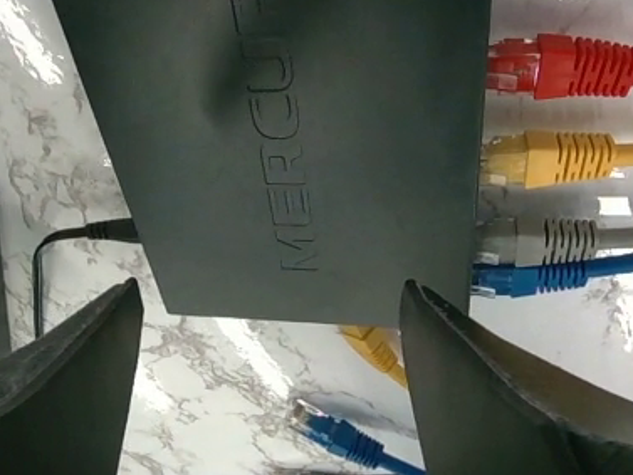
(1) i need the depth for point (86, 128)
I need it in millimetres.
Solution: 205
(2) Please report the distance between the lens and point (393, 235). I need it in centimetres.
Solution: 18.5
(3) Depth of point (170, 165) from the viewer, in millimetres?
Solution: 178
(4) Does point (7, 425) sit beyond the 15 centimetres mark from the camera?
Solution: no
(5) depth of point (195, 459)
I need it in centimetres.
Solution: 35.0
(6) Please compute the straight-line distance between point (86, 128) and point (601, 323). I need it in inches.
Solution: 7.3
